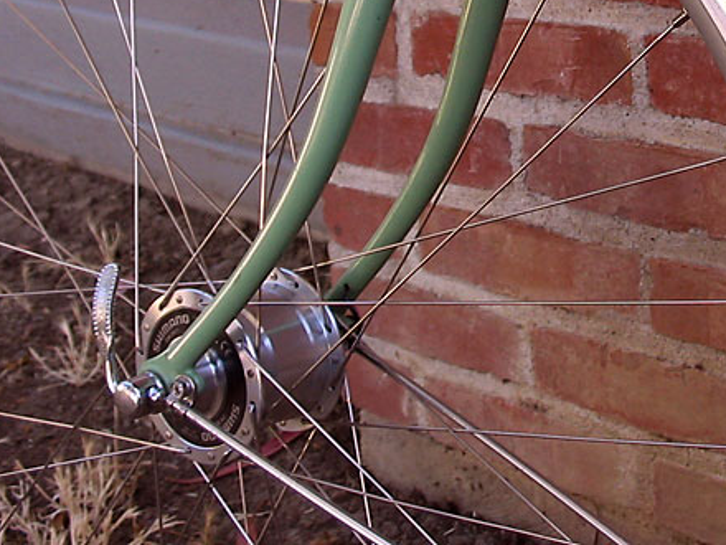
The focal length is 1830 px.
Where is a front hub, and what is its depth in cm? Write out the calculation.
Position in the image: (251, 364)
Endpoints: (152, 415), (340, 334)
Span in pixels = √((340 - 152)² + (415 - 334)²) = 205 px
Real span ≈ 10.7 cm
Depth = focal length × real span / span in pixels = 1830 × 10.7 / 205 = 95.5 cm
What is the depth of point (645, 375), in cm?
117.5
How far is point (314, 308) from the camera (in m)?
0.982
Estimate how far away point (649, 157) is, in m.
1.128
